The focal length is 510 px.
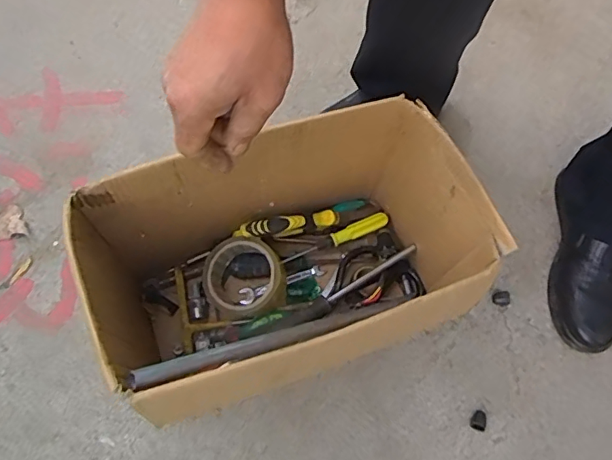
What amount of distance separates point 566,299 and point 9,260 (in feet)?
2.418

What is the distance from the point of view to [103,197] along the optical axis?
0.479 meters

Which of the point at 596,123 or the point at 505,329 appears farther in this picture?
the point at 596,123

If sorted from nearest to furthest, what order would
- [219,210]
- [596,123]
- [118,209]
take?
[118,209] → [219,210] → [596,123]

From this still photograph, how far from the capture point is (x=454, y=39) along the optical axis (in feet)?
1.921

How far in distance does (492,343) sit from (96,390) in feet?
1.662

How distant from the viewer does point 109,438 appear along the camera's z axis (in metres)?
0.609

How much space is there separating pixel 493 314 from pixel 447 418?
0.153 m

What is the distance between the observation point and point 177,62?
31.8 centimetres

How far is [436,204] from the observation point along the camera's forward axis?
0.566 metres

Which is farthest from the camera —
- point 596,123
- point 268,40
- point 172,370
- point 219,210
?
point 596,123

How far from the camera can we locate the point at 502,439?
62.9 centimetres

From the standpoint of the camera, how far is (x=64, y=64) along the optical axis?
2.644 ft

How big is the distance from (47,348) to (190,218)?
260mm

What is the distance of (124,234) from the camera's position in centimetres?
54.6

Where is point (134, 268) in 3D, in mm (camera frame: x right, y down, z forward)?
(-199, 44, 592)

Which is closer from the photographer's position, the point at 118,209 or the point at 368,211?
the point at 118,209

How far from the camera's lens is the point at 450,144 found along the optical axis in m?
0.490

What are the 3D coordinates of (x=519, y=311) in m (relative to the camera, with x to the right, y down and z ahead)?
(0.287, 0.110, 0.688)

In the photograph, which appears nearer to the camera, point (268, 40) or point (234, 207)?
point (268, 40)

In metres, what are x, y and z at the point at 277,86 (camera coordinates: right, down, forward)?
(-0.018, -0.092, 0.327)

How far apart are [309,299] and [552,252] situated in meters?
0.350

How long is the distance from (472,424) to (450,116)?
0.446 meters
